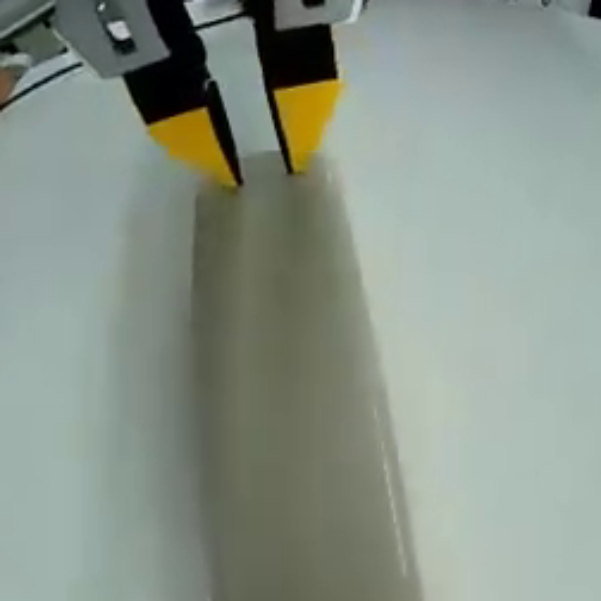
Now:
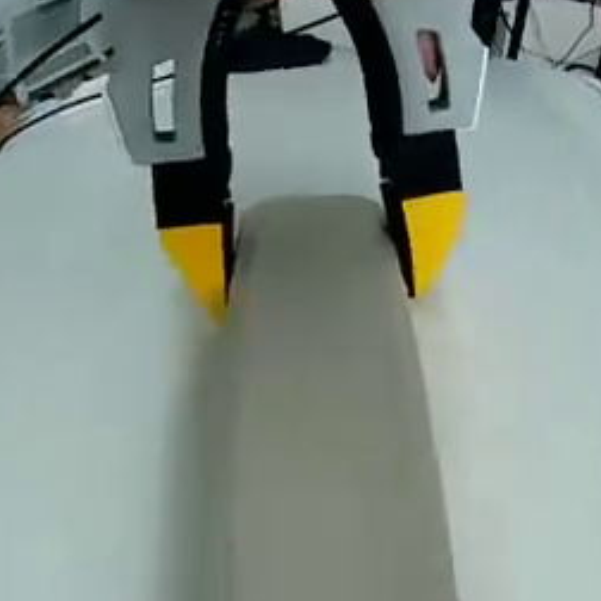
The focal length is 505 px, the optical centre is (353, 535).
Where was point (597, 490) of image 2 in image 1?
out of view
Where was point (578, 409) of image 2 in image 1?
out of view
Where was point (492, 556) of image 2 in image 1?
out of view
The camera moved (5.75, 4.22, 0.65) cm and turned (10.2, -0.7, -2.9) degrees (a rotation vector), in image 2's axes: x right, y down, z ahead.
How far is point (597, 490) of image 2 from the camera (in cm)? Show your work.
Same point in image 1: out of view, so can't triangulate
Estimated depth: about 15.1 cm
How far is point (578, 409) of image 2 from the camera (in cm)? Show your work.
Same point in image 1: out of view, so can't triangulate
Estimated depth: about 16.2 cm
